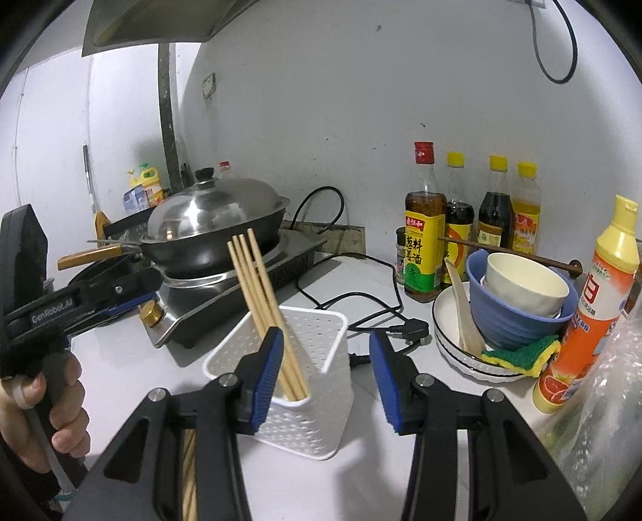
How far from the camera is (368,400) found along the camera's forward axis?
248mm

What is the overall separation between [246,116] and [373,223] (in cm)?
52.2

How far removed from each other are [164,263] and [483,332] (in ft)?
1.622

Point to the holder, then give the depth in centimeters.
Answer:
(317, 337), 23.7 centimeters

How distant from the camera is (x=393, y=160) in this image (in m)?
0.454

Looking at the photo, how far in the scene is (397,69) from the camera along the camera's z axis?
0.350 metres

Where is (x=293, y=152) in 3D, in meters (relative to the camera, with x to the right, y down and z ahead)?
(-0.082, -0.305, 0.596)

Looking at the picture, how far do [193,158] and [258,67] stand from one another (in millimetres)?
586

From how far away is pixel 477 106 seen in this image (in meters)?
0.300

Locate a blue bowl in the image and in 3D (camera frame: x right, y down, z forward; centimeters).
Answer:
[518, 321], at (19.0, 5.2, 18.3)

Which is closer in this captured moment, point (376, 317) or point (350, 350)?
point (350, 350)

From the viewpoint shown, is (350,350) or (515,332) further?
(350,350)

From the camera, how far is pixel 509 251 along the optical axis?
0.907 ft

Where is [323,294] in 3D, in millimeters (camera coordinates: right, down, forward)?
(-3, 50, 469)

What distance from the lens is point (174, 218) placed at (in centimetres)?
35.9

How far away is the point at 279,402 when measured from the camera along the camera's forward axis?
0.453 ft

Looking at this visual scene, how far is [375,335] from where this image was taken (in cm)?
11.5

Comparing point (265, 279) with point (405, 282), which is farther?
point (405, 282)

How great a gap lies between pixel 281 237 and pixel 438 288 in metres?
0.327

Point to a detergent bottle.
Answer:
(594, 305)
